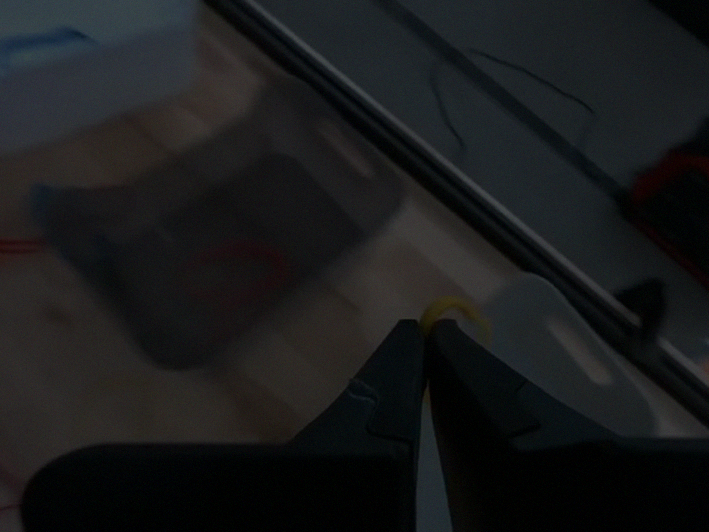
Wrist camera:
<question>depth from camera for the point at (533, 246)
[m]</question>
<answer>0.410m</answer>
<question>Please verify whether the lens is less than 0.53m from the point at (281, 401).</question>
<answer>yes</answer>
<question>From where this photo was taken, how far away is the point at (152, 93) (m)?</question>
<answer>0.406m</answer>
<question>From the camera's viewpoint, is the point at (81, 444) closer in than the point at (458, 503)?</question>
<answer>no</answer>
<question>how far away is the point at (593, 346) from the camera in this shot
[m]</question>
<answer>0.317m</answer>
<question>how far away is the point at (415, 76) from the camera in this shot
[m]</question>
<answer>1.658m</answer>
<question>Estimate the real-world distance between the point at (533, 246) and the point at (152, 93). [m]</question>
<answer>0.346m</answer>
